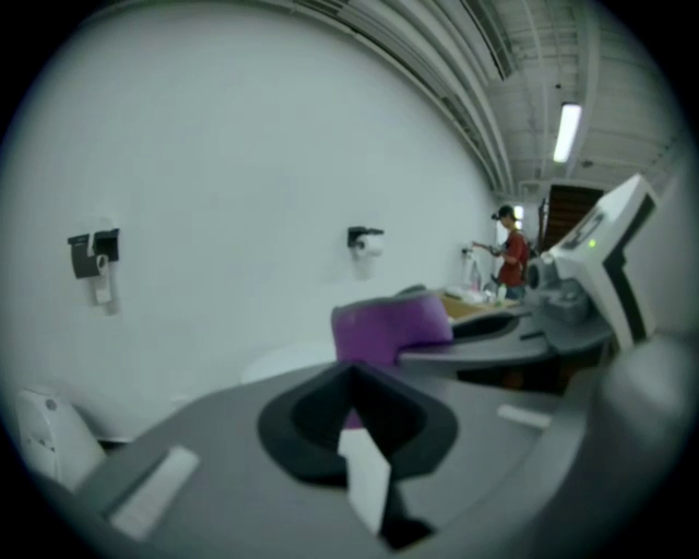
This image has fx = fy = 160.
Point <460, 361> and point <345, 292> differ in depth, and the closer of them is point <460, 361>.
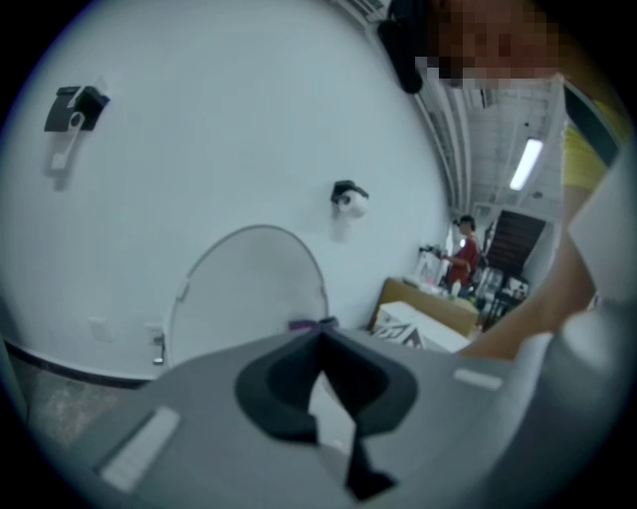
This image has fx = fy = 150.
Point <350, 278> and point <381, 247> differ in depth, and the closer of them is point <350, 278>.
